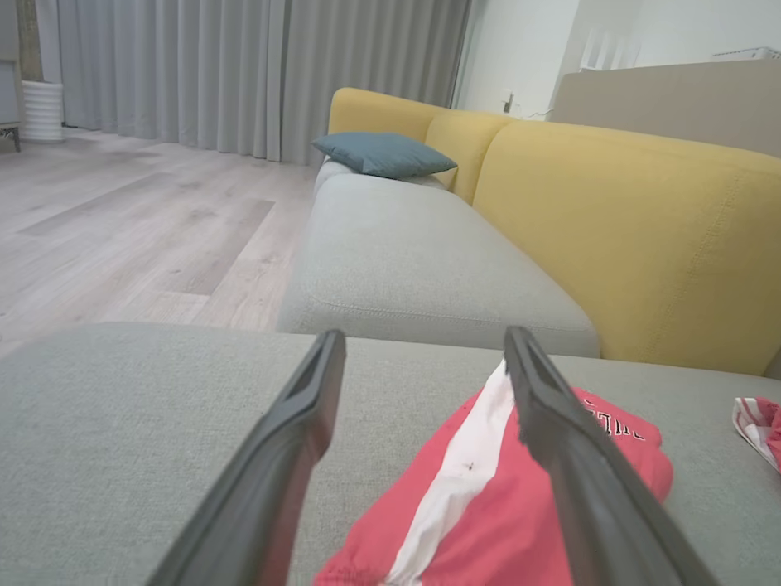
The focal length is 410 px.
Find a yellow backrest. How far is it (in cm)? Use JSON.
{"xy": [682, 230], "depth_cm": 65.4}
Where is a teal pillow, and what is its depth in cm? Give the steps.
Location: (379, 153)
Endpoints: (323, 153), (448, 158)
Apparent span = sqrt((448 - 323)^2 + (158 - 153)^2) = 125 px
True span ≈ 55.1 cm
Depth = focal length * true span / apparent span = 410 * 55.1 / 125 = 180.7 cm
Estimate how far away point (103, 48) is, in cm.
295.5
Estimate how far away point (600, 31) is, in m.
1.676
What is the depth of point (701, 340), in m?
0.691
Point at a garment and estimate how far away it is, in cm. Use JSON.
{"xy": [460, 526], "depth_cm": 21.4}
